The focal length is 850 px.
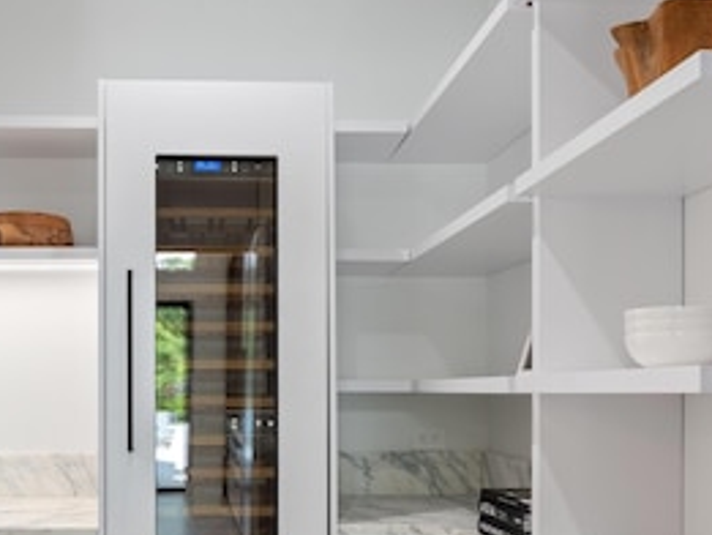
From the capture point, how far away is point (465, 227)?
7.34ft

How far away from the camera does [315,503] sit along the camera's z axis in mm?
2345

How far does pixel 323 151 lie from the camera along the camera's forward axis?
8.23 feet

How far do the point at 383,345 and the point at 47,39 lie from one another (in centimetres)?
160

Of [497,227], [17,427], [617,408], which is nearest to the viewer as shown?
[617,408]

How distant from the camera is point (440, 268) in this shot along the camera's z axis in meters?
2.97

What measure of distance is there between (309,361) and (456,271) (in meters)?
0.84

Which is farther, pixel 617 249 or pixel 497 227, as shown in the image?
pixel 497 227

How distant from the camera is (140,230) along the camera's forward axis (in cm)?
238

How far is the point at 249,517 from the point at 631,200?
1.28m

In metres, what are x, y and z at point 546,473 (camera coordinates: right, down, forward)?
(0.37, 0.41, 1.72)

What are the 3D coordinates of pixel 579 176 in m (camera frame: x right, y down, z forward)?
(0.40, -0.16, 1.68)

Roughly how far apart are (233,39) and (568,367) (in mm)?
1863

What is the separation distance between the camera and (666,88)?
1244mm

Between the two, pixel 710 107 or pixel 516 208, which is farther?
pixel 516 208

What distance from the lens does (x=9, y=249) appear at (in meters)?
2.52

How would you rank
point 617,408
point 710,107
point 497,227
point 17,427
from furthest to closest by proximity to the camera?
point 17,427 → point 497,227 → point 617,408 → point 710,107

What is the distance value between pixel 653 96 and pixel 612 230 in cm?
58

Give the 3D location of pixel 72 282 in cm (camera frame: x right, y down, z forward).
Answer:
(-99, 5, 287)

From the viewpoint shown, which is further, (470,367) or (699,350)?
(470,367)

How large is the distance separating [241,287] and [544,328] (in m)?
0.97

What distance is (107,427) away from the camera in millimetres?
2263

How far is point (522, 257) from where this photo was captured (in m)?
2.76
